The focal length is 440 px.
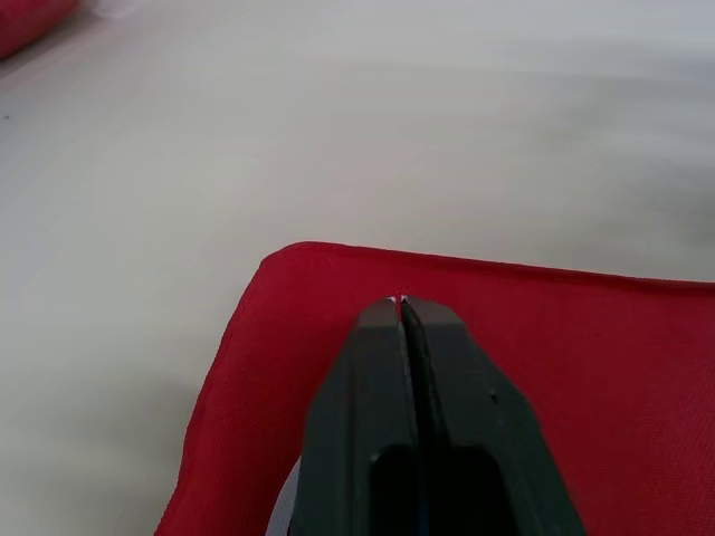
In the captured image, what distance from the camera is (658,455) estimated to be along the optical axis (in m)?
0.083

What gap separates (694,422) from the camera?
0.282 ft

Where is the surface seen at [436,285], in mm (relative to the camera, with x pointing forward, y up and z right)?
(116, -4, 20)

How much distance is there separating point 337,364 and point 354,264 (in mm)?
51

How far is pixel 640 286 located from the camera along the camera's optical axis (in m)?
0.109

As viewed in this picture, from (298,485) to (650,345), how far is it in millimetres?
86

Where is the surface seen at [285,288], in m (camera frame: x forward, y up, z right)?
(0.114, -0.005, -0.019)

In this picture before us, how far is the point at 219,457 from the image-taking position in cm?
9.0

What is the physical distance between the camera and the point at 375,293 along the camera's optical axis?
11.6 centimetres

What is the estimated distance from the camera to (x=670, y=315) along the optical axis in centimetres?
10.2

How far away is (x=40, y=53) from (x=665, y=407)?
409mm

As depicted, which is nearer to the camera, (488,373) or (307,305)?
(488,373)

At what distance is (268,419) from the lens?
9.4 cm

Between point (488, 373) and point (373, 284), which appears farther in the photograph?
point (373, 284)

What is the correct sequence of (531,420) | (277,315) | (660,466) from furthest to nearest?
1. (277,315)
2. (660,466)
3. (531,420)

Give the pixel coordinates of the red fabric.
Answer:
[581,370]

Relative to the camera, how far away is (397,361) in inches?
2.64
